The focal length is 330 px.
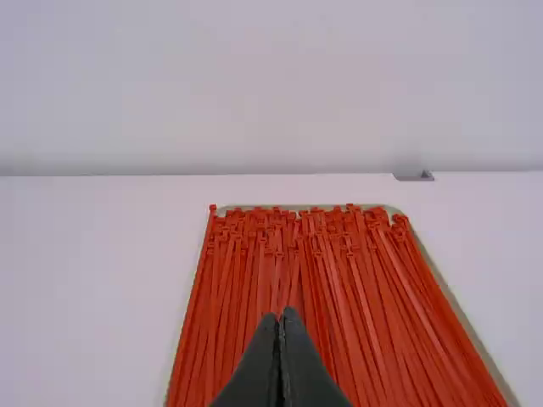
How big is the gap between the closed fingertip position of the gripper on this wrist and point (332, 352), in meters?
0.209

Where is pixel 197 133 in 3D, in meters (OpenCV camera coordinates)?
(-0.135, -0.121, 0.549)

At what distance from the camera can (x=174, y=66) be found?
19.44 inches

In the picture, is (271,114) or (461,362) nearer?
(461,362)

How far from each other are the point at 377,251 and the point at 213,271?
0.614 feet

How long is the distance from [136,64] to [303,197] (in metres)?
0.318

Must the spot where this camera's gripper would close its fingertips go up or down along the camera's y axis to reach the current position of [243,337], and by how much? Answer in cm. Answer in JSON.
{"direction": "down", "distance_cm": 7.9}

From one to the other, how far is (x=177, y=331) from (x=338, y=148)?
1.314ft

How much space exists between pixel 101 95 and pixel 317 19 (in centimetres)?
34.7

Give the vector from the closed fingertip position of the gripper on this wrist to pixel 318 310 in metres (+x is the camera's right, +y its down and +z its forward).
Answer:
(0.037, 0.064, 0.220)

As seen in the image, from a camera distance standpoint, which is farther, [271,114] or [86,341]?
[271,114]

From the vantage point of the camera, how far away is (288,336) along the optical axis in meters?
0.075

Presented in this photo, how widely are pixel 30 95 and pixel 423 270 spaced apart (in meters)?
0.608

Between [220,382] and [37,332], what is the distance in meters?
0.179

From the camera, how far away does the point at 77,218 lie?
0.445m

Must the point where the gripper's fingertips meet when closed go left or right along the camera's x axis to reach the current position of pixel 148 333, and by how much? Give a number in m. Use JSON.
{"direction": "left", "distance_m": 0.117}

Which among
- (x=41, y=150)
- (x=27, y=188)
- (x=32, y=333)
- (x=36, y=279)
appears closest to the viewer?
(x=32, y=333)

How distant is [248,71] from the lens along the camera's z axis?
1.648ft

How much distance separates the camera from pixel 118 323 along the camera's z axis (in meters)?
0.305

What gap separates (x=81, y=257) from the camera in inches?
14.97

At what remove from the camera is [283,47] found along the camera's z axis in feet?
1.599

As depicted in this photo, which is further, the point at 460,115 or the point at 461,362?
the point at 460,115

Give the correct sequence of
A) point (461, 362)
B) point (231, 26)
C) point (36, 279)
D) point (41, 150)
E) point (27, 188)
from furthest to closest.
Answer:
point (41, 150) > point (27, 188) > point (231, 26) > point (36, 279) > point (461, 362)

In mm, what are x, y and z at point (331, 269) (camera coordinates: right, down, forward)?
(56, 66, 351)

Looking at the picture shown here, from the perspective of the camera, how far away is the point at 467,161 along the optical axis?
0.597 m

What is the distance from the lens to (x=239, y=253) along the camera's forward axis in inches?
14.66

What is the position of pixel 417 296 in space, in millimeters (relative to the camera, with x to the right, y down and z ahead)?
(138, 89, 329)
